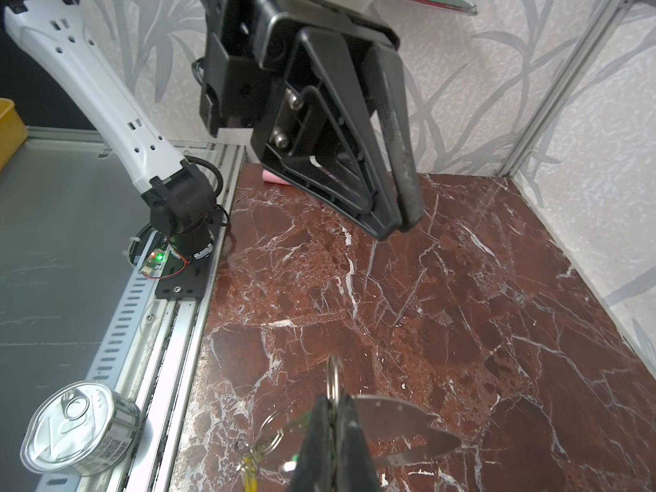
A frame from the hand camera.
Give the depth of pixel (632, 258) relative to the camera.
roughly 50.5 cm

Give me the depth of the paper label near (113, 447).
roughly 29.1 cm

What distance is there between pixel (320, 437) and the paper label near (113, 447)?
roughly 34.8 cm

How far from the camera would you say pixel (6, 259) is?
roughly 44.9 cm

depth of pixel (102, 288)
roughly 43.5 cm

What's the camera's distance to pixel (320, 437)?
roughly 7.1 cm

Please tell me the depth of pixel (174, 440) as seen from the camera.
roughly 32.9 cm

